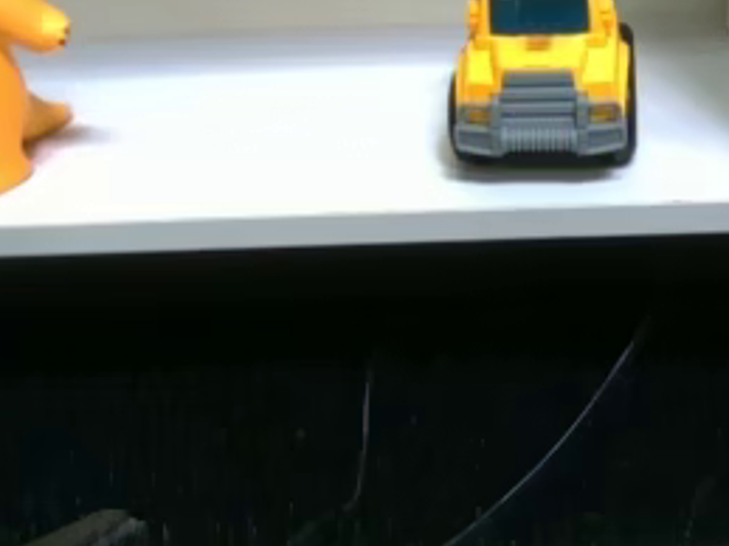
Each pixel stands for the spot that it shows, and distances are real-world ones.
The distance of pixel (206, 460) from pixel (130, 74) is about 19 cm.
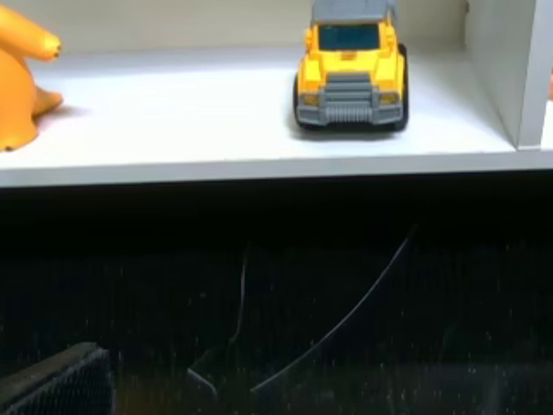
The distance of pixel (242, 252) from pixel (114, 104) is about 13 cm.
